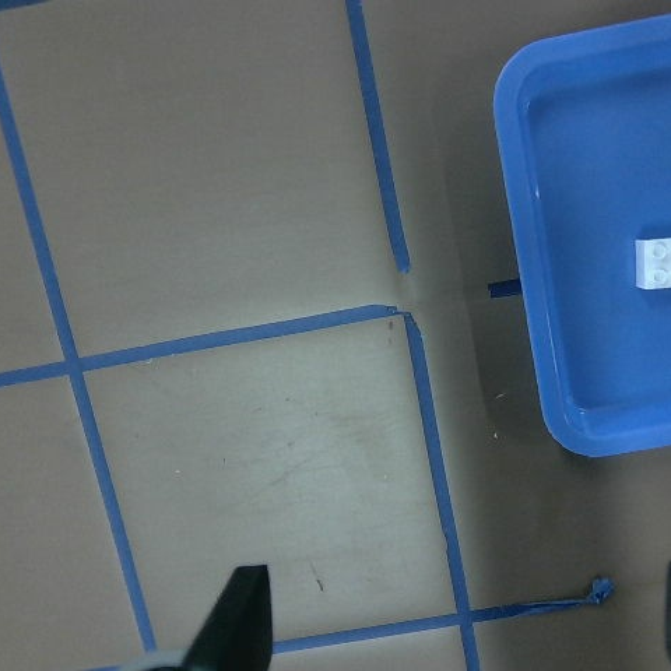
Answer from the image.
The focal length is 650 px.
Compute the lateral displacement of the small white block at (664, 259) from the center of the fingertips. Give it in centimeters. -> Right by 14.2 centimeters
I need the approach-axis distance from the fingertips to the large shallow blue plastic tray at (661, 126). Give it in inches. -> Roughly 11.1 inches
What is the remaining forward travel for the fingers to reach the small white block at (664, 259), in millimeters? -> Roughly 269 millimeters
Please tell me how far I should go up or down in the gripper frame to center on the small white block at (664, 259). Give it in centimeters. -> Up by 7.9 centimeters
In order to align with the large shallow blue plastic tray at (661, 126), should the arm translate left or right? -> Right
